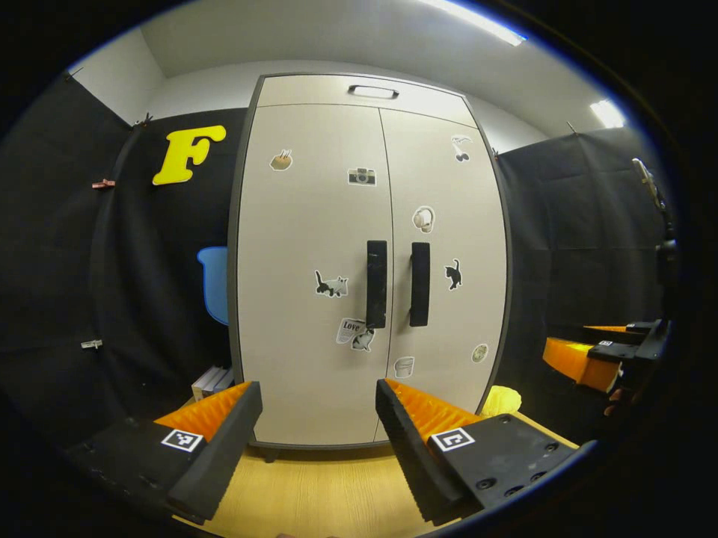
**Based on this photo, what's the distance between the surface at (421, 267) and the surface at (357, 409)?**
12.5 in.

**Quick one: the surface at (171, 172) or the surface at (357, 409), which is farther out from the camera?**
The surface at (171, 172).

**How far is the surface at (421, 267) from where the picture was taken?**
13.7 in.

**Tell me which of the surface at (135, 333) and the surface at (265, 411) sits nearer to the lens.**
The surface at (265, 411).

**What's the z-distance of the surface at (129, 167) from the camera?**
21.2 in.

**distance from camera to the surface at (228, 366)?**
22.6 in.

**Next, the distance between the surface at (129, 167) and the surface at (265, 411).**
43.5 in.

